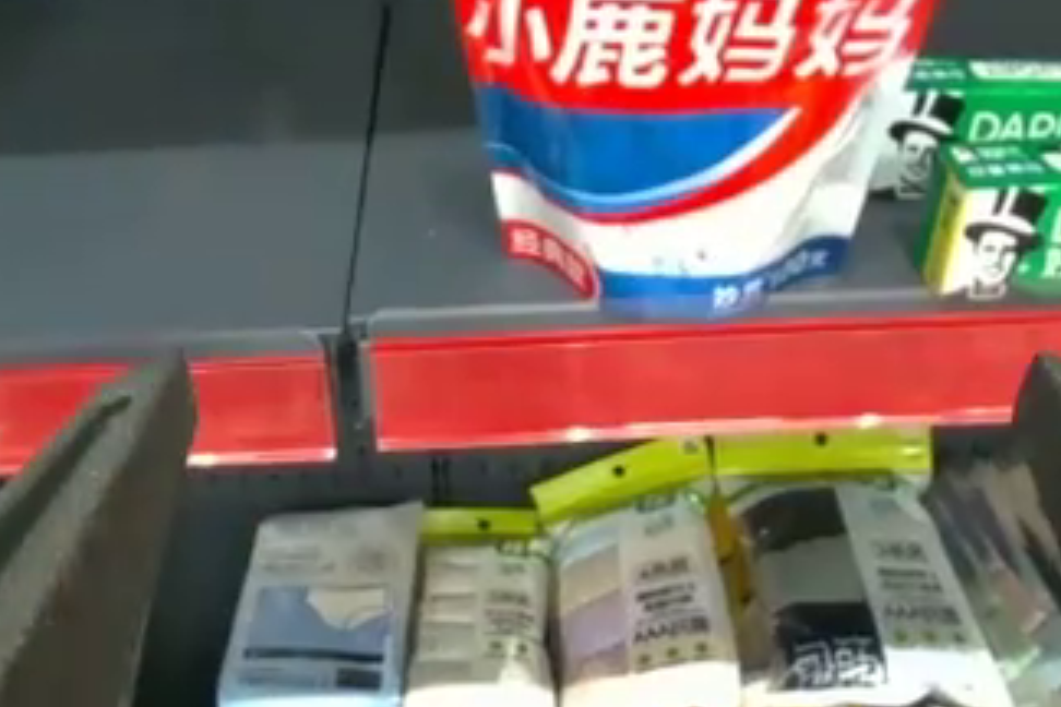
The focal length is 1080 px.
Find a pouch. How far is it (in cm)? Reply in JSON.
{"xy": [702, 54], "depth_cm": 31.4}
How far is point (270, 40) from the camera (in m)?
0.554
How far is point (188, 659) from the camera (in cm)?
76.3
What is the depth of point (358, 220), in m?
0.432
